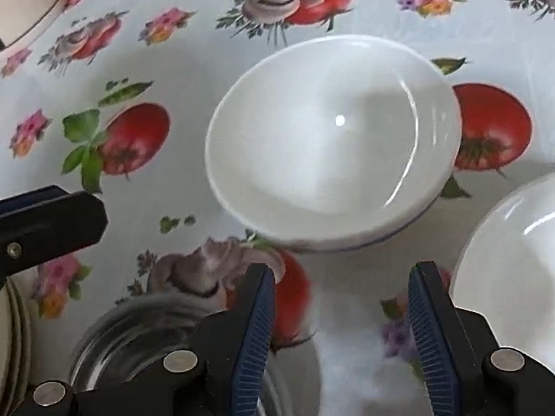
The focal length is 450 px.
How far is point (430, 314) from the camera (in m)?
0.098
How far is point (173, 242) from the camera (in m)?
0.255
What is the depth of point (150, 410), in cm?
6.1
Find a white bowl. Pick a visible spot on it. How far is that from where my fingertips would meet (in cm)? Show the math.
Where the fingertips would meet: pixel (340, 283), depth ~ 12.9 cm
White bowl: pixel (332, 142), depth ~ 22.6 cm
Forward = object depth - fingertip depth = 22.6 - 12.9 = 9.7 cm
Right of the fingertips ~ -0.4 cm
Down from the fingertips ~ -4.5 cm
Distance = sqrt(forward**2 + right**2 + down**2) = sqrt(9.7**2 + (-0.4)**2 + (-4.5)**2) = 10.7 cm
